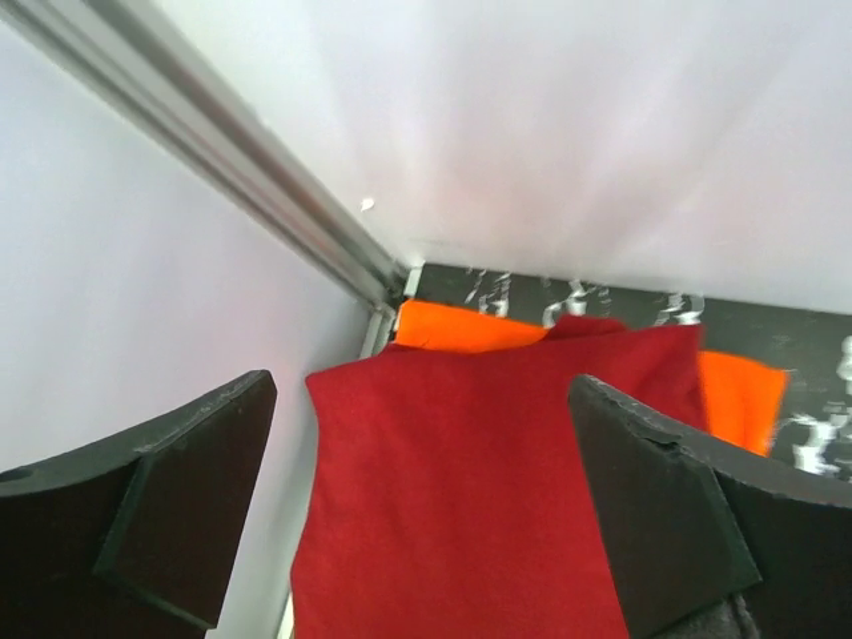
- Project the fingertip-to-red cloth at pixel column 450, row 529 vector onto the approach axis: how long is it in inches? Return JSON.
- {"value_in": 0.7}
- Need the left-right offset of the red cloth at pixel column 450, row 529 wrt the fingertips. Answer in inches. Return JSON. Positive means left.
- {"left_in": -0.6}
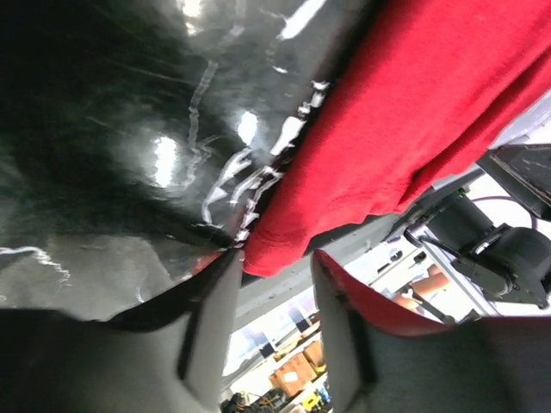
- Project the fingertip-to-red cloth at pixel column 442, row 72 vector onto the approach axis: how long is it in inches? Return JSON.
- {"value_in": 1.0}
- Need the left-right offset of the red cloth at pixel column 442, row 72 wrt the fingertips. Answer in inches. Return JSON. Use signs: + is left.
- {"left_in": -2.2}
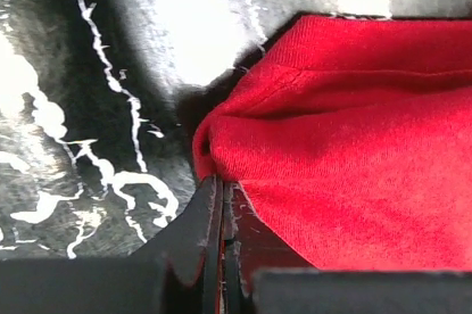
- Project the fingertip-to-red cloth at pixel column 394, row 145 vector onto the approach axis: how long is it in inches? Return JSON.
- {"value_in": 0.5}
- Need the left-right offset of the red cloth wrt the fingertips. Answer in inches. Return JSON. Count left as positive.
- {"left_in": -2.3}
